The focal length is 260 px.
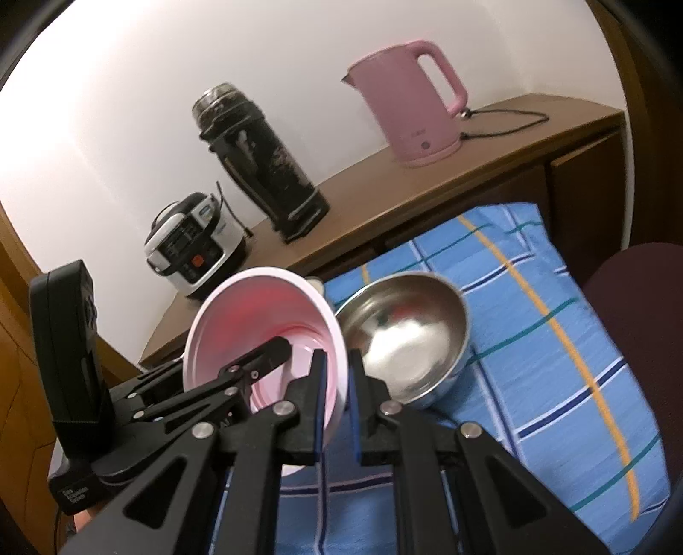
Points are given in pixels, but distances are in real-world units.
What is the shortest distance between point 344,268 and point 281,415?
0.35m

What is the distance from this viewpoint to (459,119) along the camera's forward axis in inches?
20.29

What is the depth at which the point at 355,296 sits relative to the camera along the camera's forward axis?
0.794 ft

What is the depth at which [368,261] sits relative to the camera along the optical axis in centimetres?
38.3

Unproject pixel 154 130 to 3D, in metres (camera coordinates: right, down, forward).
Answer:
(-0.556, -0.499, 0.552)

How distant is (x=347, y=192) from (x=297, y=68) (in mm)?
402

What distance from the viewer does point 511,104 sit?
17.56 inches

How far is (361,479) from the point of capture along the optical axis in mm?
170

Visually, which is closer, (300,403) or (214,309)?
(300,403)

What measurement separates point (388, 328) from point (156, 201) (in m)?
0.86

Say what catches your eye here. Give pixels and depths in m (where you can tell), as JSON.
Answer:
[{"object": "steel bowl", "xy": [410, 337], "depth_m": 0.227}, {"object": "dark round seat", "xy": [640, 325]}]

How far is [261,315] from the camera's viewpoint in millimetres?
169

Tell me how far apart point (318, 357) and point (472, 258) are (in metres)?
0.23

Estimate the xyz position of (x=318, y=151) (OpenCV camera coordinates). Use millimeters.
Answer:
(-43, -388, 652)

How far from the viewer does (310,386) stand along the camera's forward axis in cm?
9.4

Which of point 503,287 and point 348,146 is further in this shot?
point 348,146

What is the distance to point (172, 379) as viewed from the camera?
0.15 meters
